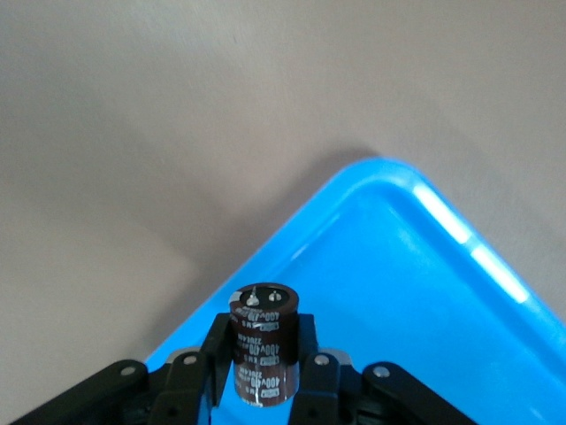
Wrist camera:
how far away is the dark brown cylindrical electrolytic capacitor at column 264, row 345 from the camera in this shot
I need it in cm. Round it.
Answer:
14cm
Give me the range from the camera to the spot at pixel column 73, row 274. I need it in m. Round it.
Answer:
0.25m
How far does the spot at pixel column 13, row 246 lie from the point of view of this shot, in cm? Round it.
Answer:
25cm
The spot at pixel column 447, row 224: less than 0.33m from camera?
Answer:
yes
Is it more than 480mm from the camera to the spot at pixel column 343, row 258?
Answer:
no
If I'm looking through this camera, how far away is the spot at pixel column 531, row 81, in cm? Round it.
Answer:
21cm
